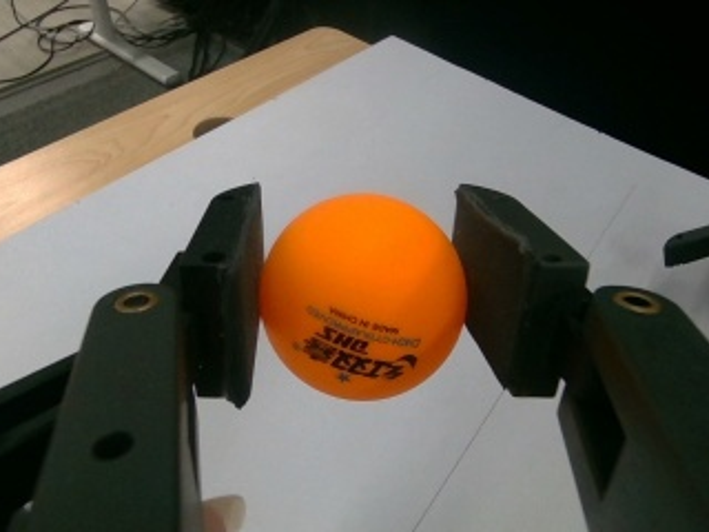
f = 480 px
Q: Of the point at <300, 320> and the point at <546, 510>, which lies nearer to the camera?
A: The point at <300, 320>.
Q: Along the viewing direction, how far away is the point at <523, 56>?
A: 1100 mm.
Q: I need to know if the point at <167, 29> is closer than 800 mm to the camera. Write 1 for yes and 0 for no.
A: 0
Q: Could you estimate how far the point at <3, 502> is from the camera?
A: 63 mm.
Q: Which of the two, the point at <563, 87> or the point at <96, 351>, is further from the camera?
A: The point at <563, 87>.
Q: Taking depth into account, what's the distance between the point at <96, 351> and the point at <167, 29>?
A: 2210 mm.
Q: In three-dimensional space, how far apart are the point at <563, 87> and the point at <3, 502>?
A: 1170 mm.
